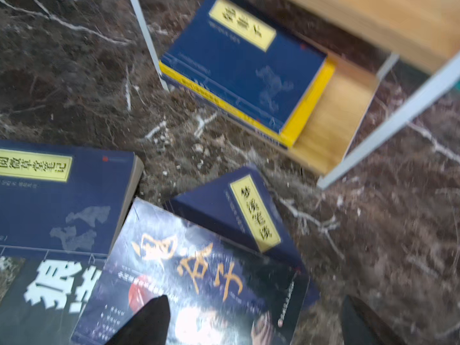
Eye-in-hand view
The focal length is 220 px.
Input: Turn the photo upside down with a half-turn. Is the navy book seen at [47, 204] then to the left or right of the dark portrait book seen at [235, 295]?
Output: Right.
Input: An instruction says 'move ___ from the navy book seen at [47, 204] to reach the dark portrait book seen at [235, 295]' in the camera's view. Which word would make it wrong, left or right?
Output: Left.
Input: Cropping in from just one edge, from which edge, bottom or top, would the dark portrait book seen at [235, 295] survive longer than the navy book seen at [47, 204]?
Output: Top.
